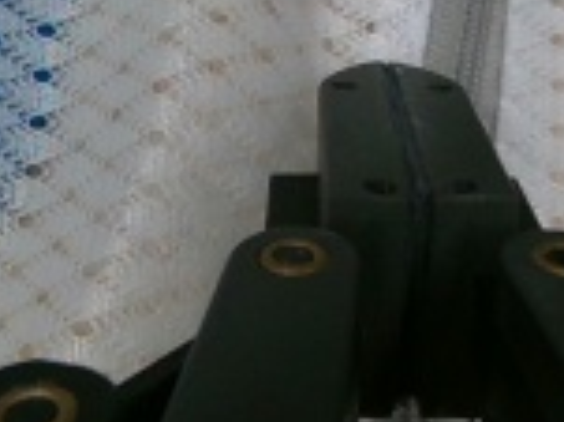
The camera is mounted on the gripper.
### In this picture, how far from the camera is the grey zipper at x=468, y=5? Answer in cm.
About 11.4 cm.

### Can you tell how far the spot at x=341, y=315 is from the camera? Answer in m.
About 0.065 m.

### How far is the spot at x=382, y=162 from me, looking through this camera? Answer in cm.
About 8.2 cm.

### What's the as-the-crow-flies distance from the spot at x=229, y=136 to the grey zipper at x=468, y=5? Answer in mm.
About 40 mm.

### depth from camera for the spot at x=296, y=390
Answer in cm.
About 5.8 cm.

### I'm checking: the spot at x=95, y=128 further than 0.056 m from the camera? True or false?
True.

